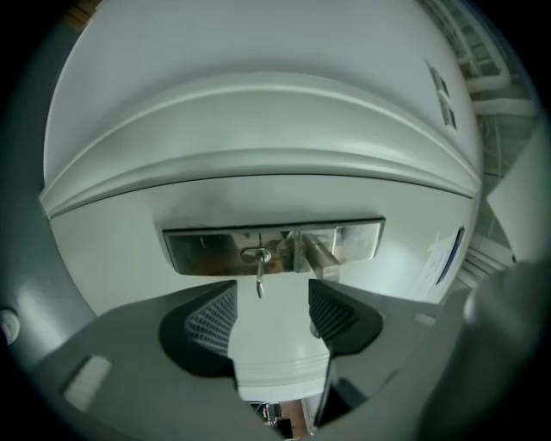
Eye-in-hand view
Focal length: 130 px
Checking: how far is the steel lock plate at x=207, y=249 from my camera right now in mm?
Roughly 148 mm
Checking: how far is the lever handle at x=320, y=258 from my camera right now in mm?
Roughly 137 mm
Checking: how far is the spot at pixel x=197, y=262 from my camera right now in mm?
Roughly 153 mm
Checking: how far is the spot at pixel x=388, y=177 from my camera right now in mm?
Roughly 152 mm
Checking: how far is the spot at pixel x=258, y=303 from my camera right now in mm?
Roughly 191 mm
